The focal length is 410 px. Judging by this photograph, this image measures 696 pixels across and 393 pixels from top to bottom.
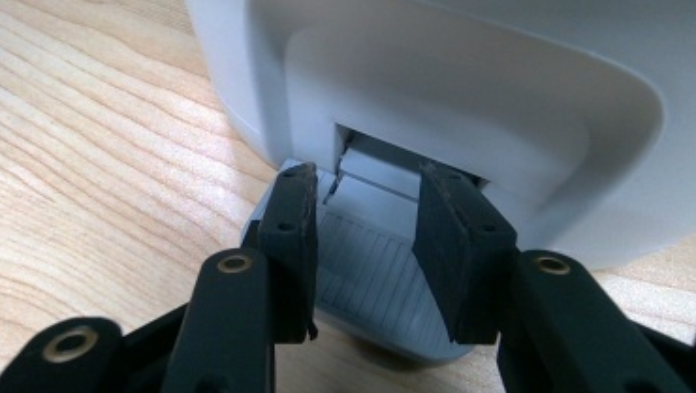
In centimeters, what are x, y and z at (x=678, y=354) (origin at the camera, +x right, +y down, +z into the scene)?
(5.0, 2.4, 6.3)

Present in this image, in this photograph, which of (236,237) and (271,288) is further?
(236,237)

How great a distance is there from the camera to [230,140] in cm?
14.0

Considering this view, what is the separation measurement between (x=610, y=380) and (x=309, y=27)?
2.91 inches

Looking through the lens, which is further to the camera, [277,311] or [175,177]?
[175,177]

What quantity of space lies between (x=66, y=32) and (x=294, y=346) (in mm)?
158

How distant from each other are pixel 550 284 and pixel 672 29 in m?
0.039

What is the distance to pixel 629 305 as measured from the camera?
11.8 centimetres

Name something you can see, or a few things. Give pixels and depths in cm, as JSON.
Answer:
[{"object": "pedal", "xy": [373, 273], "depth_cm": 9.7}]

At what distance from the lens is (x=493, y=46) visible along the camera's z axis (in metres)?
0.061

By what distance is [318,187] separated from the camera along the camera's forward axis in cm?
10.9

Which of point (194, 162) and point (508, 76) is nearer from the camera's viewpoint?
point (508, 76)

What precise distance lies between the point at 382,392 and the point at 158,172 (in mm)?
95

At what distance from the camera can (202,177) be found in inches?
5.19

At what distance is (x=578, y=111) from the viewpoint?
0.067m

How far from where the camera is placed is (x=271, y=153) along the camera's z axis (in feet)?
0.397

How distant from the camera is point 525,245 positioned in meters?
0.094

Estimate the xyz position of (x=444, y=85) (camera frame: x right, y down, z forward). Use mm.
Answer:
(18, -21, 78)
